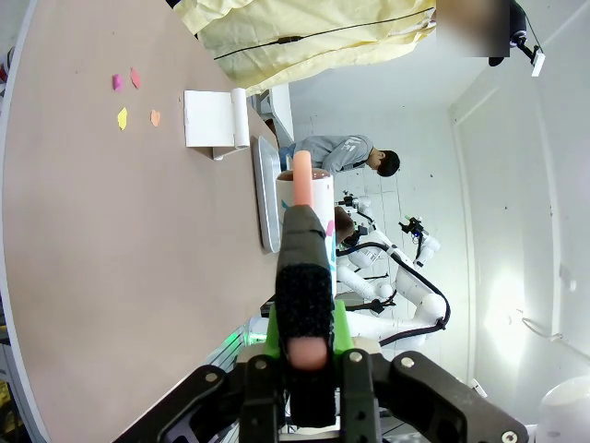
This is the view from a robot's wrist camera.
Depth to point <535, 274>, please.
2.22 m

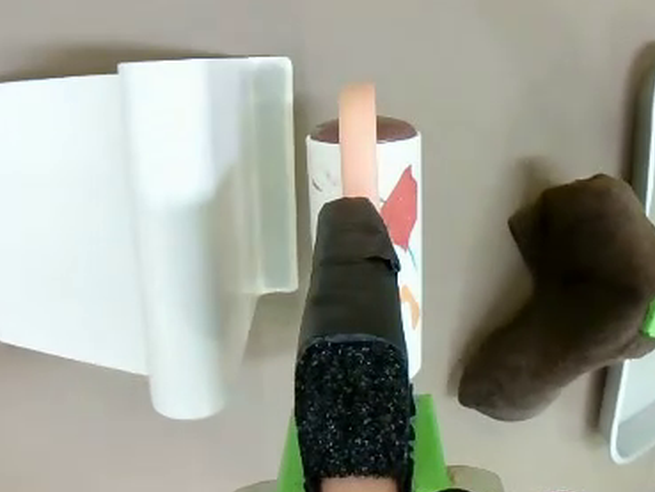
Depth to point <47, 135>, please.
0.20 m

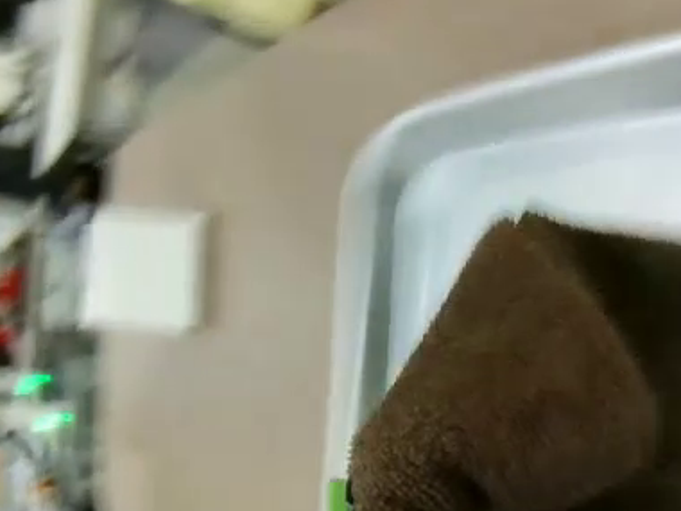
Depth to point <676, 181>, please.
0.20 m

